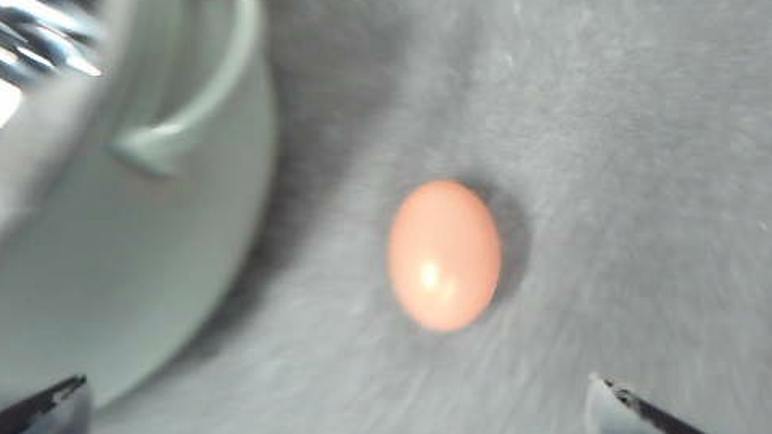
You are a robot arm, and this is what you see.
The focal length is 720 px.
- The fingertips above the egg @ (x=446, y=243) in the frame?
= no
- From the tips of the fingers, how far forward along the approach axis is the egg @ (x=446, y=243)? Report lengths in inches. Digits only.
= 5.4
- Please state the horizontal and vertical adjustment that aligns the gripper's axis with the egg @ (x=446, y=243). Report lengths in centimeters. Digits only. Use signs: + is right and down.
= (3.4, 2.0)
